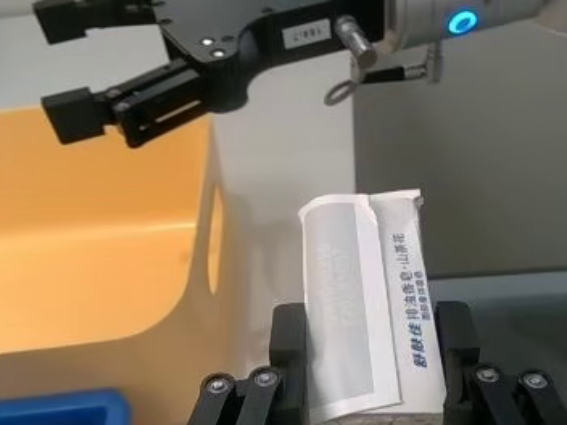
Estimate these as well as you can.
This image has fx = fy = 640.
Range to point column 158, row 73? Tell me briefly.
The camera is 24.8 centimeters from point column 158, row 73.

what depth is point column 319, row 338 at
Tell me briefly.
Approximately 16.4 centimeters.

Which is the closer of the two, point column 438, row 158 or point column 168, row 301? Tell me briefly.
That would be point column 168, row 301.

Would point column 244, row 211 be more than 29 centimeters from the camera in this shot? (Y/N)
Y.

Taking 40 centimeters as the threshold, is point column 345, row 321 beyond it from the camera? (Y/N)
N.

